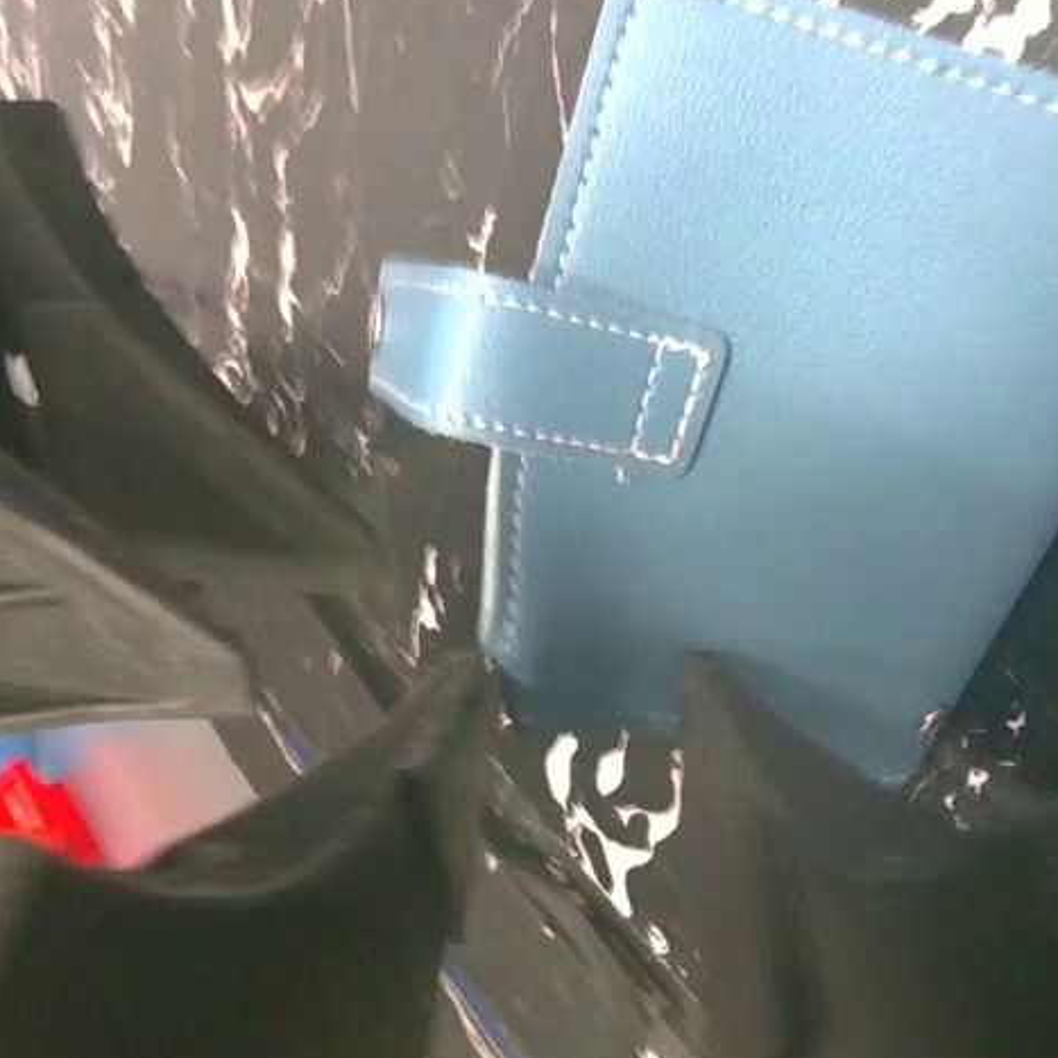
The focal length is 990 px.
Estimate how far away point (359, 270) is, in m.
0.27
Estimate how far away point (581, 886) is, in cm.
26.6
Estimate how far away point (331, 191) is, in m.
0.27
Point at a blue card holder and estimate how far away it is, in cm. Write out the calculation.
Location: (803, 372)
Edge pixels: (523, 725), (937, 41)
Size in pixels = √((937 − 523)² + (725 − 41)²) = 800 px
Physical size ≈ 10.5 cm
Depth = focal length × physical size ÷ size in pixels = 990 × 10.5 ÷ 800 = 13.0 cm
